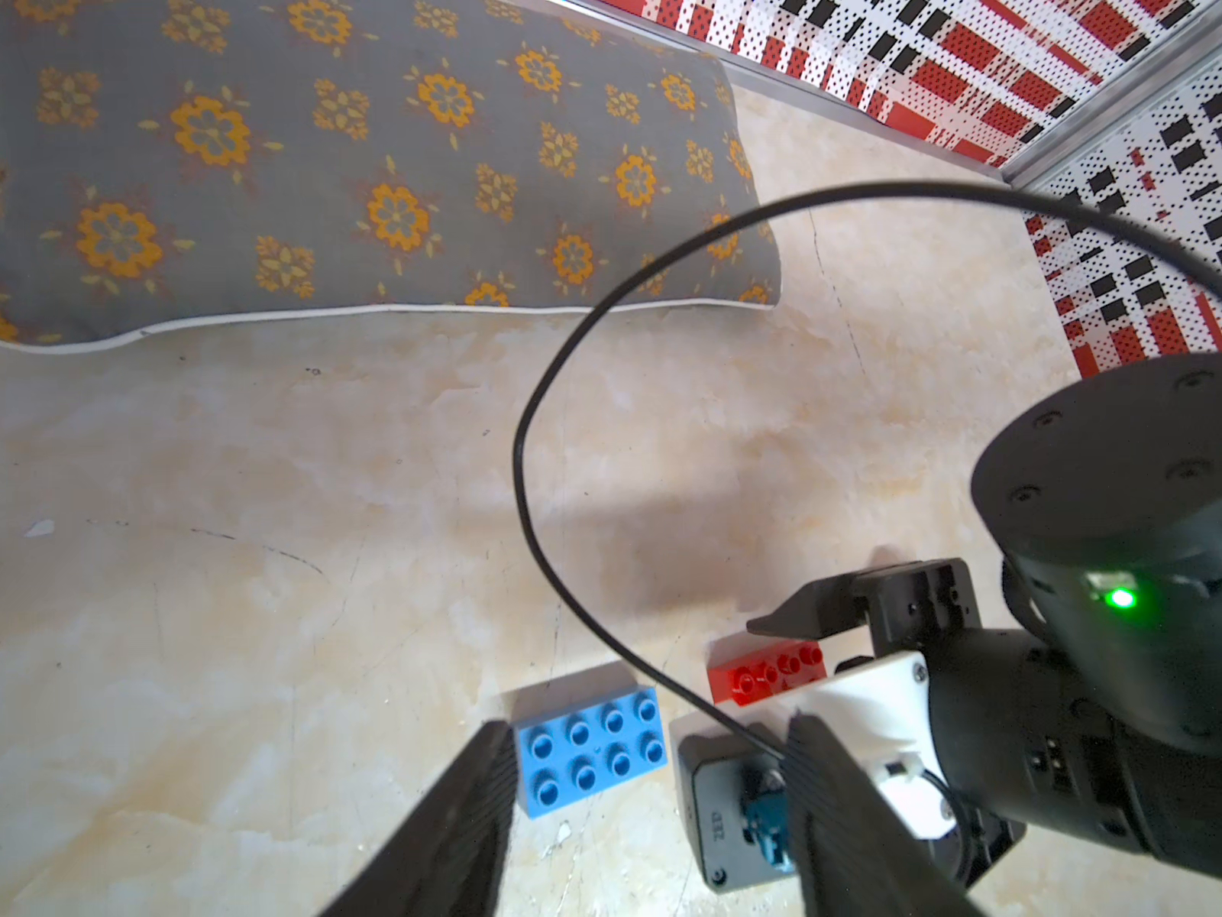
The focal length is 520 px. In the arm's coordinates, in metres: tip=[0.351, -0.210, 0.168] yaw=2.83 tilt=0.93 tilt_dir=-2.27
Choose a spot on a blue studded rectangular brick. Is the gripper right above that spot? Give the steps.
Blue studded rectangular brick: pixel (593, 746)
Going straight down, the gripper lands at: (490, 699)
Error right in the image ≈ 0.041 m
Error up in the image ≈ -0.017 m
Image right, in the arm's axes = (cos(yaw), sin(yaw)) = (cos(2.83), sin(2.83)) = (-0.952, 0.307)
Image up, in the arm's axes = (-sin(yaw), cos(yaw)) = (-0.307, -0.952)
Move = error right × image right + error up × image up = 0.041 × (-0.952, 0.307) + (-0.017) × (-0.307, -0.952) = (-0.034, 0.029) m
Target = tip + move = (0.351, -0.210) + (-0.034, 0.029) = (0.317, -0.181) m
Length of the move = √((-0.034)² + 0.029²) = 0.045 m
Lined up (within 0.02 m)? 0.045 ≥ 0.02, so no
